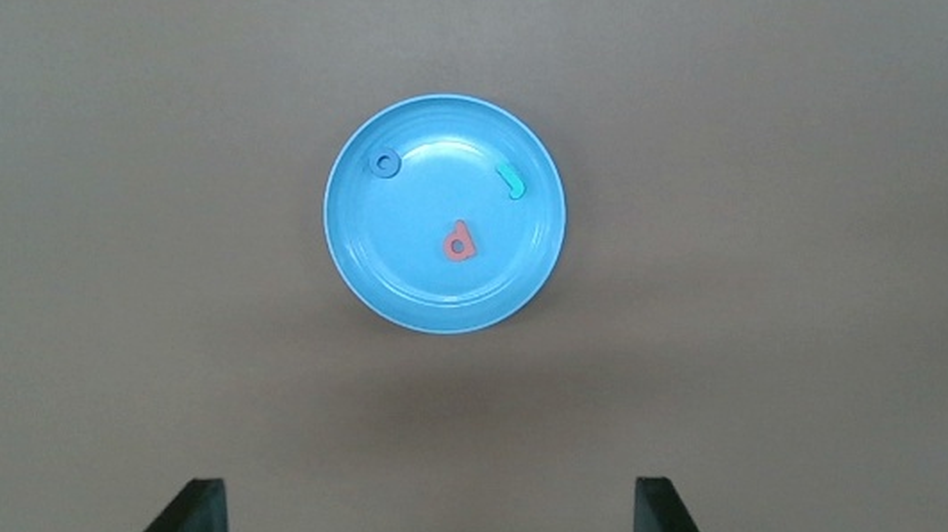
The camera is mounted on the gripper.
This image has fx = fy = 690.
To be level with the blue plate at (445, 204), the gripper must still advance 42.6 cm.
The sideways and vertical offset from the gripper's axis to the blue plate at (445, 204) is 1.7 cm to the left and 4.7 cm up.
